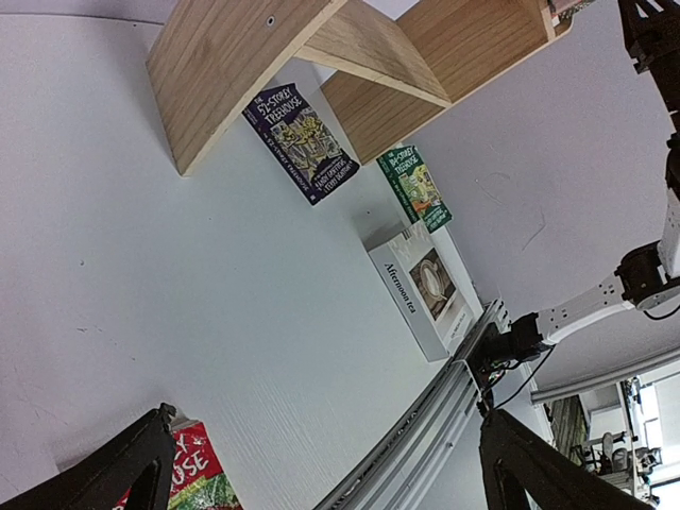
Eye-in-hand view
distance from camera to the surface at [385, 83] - 0.393m.
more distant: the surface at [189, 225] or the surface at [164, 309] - The surface at [189, 225].
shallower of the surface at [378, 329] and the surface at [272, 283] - The surface at [272, 283].
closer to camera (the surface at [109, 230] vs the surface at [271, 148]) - The surface at [109, 230].
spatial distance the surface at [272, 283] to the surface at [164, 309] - 0.142m.
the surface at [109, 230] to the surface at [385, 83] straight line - 0.341m.
